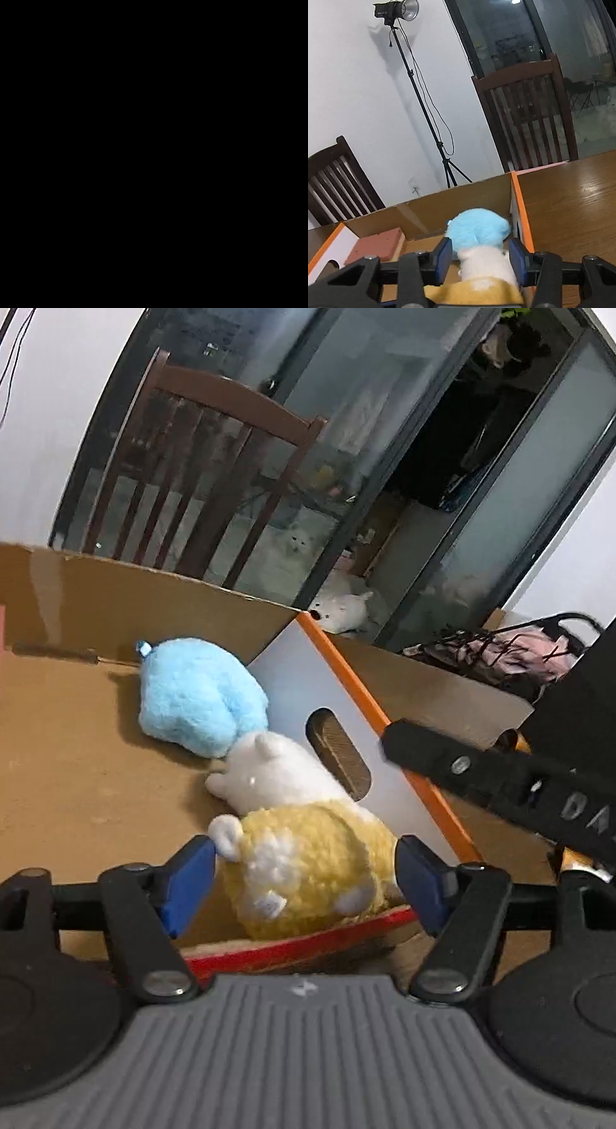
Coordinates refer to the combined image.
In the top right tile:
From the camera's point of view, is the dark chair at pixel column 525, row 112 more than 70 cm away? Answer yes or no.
yes
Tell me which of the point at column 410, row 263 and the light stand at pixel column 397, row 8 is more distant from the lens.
the light stand at pixel column 397, row 8
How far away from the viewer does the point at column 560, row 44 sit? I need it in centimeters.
153.2 cm
